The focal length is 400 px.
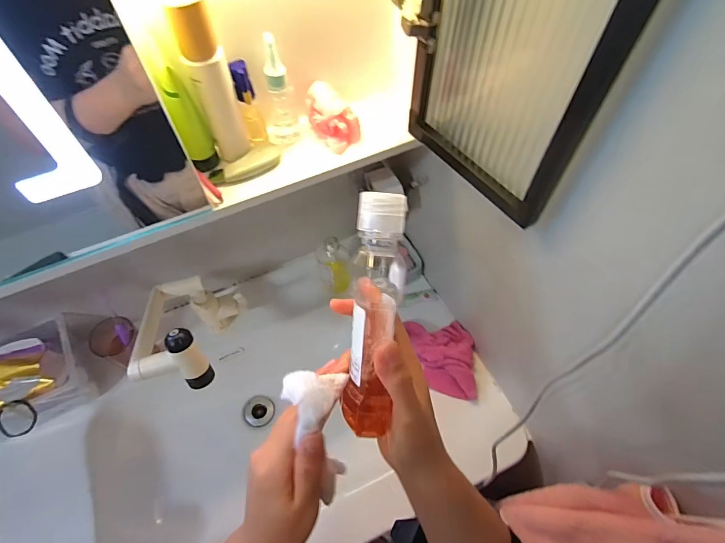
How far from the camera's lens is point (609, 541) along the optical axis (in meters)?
0.428

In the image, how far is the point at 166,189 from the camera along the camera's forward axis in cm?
86.4

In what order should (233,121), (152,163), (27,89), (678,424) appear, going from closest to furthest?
(27,89) < (678,424) < (233,121) < (152,163)

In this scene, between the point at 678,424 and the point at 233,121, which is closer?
the point at 678,424

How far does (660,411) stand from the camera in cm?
38.5

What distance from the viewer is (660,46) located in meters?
0.275

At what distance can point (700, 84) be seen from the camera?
10.45 inches

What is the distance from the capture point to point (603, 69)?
11.80 inches

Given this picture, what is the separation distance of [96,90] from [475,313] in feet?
2.363

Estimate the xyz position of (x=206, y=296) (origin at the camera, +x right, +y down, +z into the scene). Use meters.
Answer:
(-0.263, 0.044, 0.663)

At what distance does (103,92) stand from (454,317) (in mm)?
708

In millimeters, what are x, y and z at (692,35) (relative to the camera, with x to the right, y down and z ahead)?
(201, -143, 260)

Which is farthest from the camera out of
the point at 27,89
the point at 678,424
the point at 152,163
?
the point at 152,163

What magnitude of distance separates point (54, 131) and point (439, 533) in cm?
45.4

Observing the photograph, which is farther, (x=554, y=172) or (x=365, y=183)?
(x=365, y=183)

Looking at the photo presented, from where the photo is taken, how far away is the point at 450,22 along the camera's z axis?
0.525m

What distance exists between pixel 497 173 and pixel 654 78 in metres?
0.366

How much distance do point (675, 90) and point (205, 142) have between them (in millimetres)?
432

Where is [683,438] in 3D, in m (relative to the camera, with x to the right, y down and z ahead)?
(0.290, 0.153, 0.368)

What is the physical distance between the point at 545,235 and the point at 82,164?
1.522ft

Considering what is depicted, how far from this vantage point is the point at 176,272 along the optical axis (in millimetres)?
757

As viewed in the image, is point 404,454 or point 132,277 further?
point 132,277

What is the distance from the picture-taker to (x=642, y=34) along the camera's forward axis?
0.912 ft
